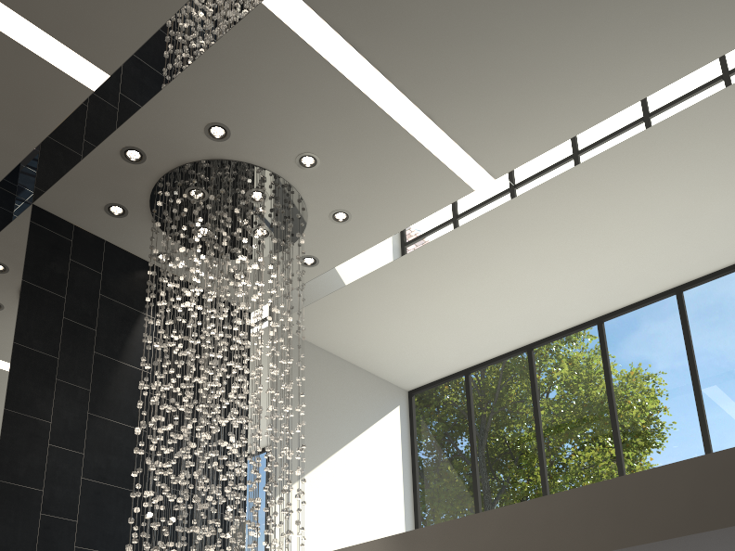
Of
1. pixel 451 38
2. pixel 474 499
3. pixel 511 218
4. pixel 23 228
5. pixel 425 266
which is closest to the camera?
pixel 451 38

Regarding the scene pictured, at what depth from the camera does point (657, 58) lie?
5.89m

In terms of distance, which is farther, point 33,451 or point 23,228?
point 23,228

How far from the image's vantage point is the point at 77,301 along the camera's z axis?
6.90 m

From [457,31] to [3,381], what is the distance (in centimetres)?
406

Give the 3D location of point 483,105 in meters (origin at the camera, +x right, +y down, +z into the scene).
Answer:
(0.85, -1.18, 6.21)

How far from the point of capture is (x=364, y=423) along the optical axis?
917 cm

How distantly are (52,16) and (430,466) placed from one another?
6030 mm

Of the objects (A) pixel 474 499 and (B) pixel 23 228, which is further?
(A) pixel 474 499

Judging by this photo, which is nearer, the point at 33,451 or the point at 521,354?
the point at 33,451

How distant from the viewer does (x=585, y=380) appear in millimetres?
8485

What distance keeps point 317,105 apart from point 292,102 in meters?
0.18

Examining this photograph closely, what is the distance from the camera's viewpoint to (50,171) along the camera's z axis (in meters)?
6.69

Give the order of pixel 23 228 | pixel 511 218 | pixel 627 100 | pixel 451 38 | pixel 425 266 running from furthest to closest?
pixel 425 266 → pixel 511 218 → pixel 23 228 → pixel 627 100 → pixel 451 38

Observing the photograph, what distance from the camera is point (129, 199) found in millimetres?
6983

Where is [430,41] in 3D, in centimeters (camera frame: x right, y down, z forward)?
(42, -148, 575)

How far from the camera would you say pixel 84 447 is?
6.33m

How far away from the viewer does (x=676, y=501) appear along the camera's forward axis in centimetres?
495

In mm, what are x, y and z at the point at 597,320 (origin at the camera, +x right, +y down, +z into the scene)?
(2477, 474, 8697)

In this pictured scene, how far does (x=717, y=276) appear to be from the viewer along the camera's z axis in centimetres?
801

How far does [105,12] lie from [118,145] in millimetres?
1153

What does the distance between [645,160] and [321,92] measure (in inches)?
103

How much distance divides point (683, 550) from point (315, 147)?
4010 millimetres
